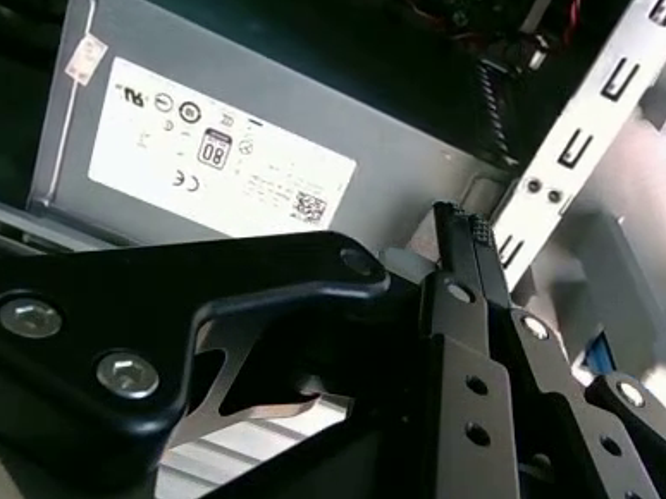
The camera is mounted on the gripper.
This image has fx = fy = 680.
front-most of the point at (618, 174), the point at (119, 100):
the point at (119, 100)
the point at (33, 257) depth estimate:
3.5 inches
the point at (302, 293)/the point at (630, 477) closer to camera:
the point at (630, 477)
